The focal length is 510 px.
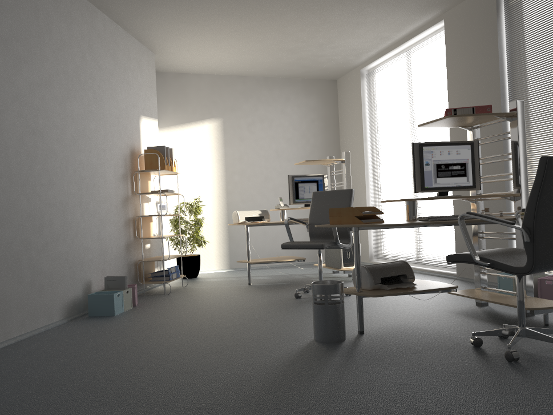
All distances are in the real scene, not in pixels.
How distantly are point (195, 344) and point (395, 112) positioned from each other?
15.3ft

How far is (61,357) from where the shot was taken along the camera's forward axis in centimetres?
314

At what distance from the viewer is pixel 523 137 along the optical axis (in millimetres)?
3648

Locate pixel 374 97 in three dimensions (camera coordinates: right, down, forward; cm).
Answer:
(144, -161, 740)

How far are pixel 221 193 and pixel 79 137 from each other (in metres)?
3.19

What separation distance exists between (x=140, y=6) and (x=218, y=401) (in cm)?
425

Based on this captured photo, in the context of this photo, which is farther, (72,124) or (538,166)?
(72,124)

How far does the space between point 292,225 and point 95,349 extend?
4.99 m

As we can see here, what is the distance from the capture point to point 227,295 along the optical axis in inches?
207

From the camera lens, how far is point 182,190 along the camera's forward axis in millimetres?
7505

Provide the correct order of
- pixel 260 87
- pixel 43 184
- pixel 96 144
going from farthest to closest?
pixel 260 87 → pixel 96 144 → pixel 43 184

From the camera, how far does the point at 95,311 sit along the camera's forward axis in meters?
4.48

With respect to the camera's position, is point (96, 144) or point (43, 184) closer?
point (43, 184)

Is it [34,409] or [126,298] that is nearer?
[34,409]

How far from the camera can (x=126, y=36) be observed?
19.1 feet

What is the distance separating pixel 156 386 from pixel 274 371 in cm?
60

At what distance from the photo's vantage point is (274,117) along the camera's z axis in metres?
7.99

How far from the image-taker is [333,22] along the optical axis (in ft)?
19.1

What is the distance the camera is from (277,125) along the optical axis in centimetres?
801

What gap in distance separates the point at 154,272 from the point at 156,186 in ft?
3.81

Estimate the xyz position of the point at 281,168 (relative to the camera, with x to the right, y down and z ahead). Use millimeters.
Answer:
(73, -622, 8007)

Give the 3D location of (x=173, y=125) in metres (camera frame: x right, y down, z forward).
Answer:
(-1.52, -1.20, 7.49)

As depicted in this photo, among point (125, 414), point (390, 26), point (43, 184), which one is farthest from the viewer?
point (390, 26)
